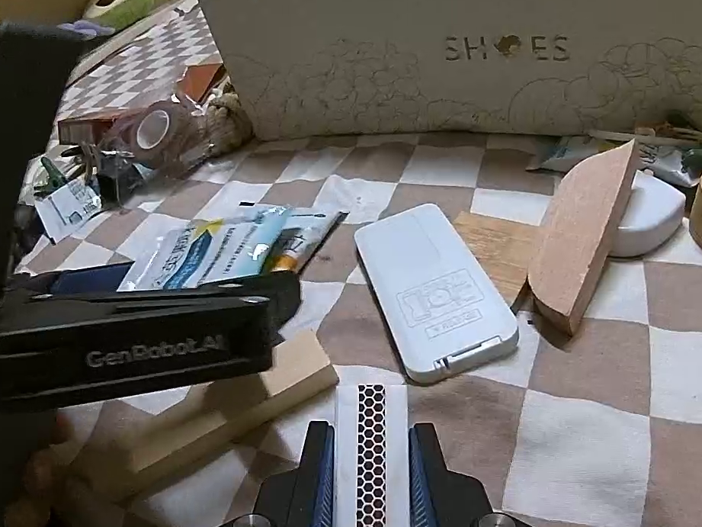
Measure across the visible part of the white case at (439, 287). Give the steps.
Actual size ≈ 3.8 cm
Edges: (383, 311), (482, 270)
Size in the image = √((482 - 383)² + (311 - 270)²) = 107 px
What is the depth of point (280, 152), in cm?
28.8
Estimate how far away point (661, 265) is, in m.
0.162
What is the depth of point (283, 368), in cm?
15.0
